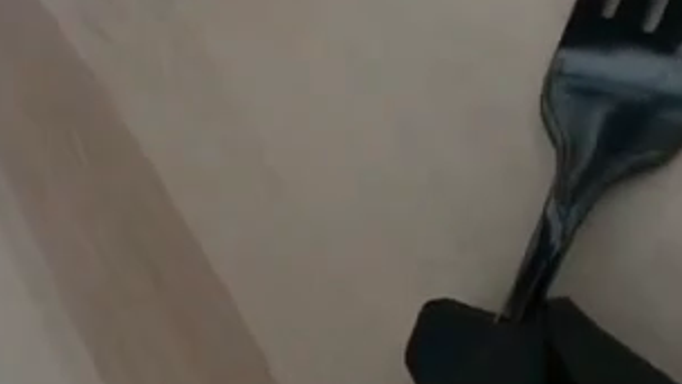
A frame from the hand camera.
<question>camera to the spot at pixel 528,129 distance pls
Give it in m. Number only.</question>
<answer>0.120</answer>
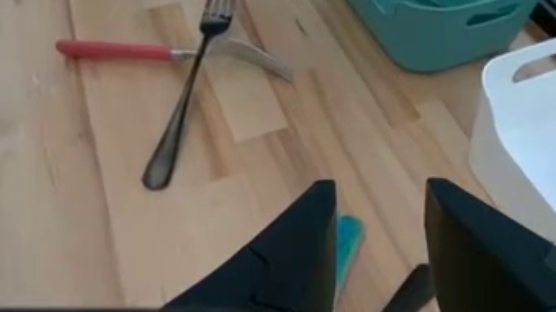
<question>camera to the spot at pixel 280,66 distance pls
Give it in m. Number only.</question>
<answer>0.423</answer>
